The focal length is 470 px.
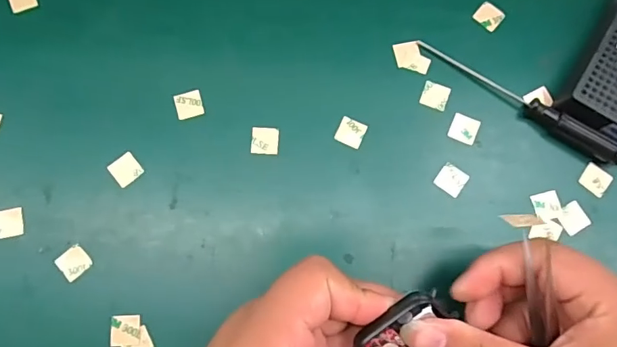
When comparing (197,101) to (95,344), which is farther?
(197,101)

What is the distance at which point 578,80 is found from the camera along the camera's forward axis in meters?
0.276

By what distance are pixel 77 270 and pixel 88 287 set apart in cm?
1.1

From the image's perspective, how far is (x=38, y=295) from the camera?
254 millimetres

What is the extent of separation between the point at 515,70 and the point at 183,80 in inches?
7.96

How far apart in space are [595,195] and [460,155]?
80 mm

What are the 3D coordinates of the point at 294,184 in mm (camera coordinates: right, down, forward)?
(-8, 6, 269)

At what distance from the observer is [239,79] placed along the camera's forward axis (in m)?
0.283

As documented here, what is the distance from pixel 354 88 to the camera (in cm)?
28.3

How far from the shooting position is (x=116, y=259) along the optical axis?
10.25 inches

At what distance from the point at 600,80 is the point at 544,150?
51mm

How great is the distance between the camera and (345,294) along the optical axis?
0.202 meters

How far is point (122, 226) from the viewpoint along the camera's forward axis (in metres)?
0.264

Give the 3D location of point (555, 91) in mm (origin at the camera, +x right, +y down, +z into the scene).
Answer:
(148, -49, 283)

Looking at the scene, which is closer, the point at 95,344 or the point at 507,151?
the point at 95,344

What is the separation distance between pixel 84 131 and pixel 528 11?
0.281 meters

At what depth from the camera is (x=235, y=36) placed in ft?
0.946

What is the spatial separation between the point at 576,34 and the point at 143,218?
28.5 centimetres

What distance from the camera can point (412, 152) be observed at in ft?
0.907

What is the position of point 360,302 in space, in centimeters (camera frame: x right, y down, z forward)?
(2.2, 5.5, 20.4)
